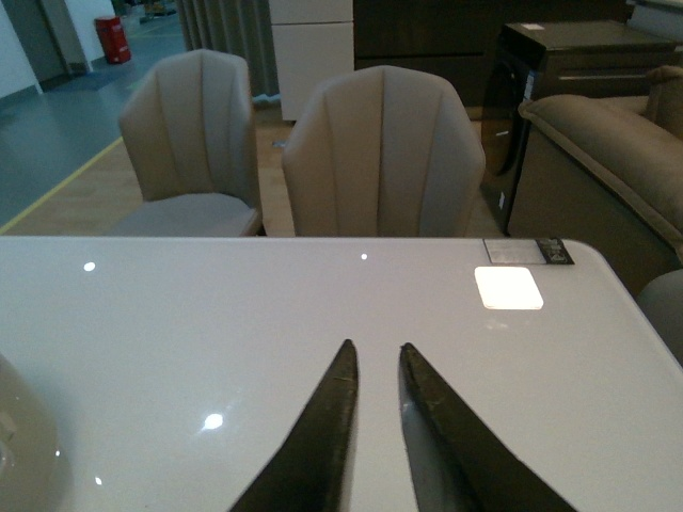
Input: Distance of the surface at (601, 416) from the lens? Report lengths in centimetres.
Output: 48 cm
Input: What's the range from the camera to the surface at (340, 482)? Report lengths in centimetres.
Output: 6 cm
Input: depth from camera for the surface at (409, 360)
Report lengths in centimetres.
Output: 9 cm
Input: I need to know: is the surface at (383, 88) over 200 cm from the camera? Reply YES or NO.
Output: NO
